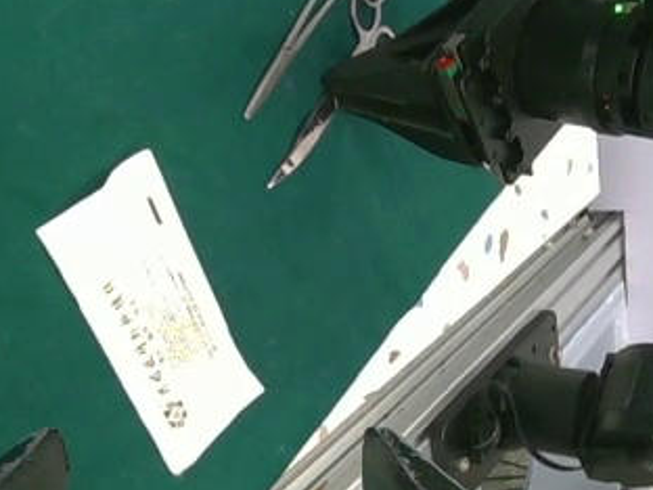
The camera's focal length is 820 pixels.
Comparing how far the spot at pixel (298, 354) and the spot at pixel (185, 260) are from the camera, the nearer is the spot at pixel (185, 260).
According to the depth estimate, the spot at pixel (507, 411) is 581 millimeters from the camera.
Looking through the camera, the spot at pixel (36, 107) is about 282 millimeters away.
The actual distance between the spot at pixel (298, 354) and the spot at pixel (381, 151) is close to 129 millimeters.
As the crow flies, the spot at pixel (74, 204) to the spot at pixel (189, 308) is 72 millimeters.
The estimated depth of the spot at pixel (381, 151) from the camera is 468 millimeters.
